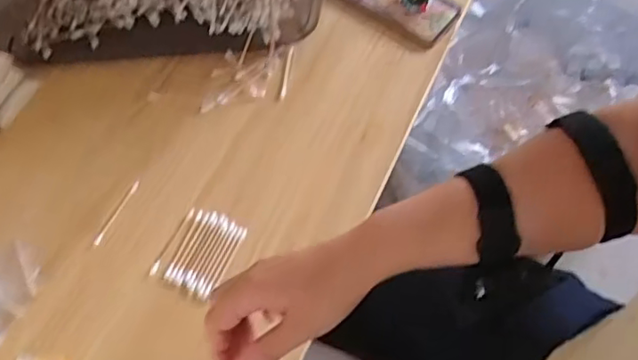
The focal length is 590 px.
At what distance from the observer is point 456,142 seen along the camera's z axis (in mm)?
1174

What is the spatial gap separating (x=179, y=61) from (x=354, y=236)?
36.8 centimetres

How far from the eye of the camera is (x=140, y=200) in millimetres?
603

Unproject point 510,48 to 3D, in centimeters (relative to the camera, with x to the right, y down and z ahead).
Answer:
(41.1, -28.2, 125.9)

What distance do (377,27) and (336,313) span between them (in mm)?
421

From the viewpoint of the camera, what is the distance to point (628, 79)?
124.2 centimetres

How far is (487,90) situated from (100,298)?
35.21 inches

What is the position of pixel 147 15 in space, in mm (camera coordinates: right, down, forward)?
(-203, -194, 696)

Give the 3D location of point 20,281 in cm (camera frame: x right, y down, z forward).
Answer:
(-26.8, 9.0, 54.0)

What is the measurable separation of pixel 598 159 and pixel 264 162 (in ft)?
1.127

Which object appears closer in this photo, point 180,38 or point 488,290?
point 488,290

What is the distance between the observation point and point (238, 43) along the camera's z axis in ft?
2.252

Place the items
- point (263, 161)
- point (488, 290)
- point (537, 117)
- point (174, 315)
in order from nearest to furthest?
1. point (488, 290)
2. point (174, 315)
3. point (263, 161)
4. point (537, 117)

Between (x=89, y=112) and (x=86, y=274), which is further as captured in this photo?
(x=89, y=112)

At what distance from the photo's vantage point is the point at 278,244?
0.633m

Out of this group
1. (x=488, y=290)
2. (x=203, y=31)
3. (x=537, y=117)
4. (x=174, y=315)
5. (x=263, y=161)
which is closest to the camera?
(x=488, y=290)

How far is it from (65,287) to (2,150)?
0.590 ft

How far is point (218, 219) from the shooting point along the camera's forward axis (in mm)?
577

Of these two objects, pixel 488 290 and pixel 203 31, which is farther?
pixel 203 31

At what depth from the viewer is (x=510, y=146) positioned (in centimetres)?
121.0

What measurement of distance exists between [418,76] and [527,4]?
670 millimetres

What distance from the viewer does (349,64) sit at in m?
0.680

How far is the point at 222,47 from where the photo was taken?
2.240 feet
